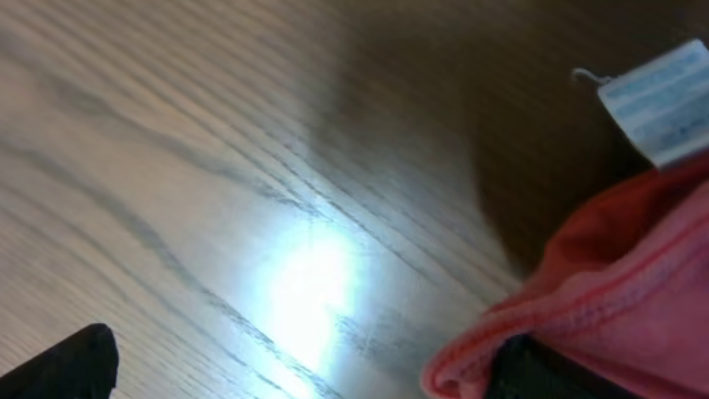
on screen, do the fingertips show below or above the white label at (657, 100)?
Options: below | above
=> below
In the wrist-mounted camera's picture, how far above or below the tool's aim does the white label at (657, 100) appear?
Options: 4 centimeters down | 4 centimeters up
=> 4 centimeters up
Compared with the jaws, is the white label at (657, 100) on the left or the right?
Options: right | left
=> right
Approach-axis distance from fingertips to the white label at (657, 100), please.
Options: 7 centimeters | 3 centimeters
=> 7 centimeters
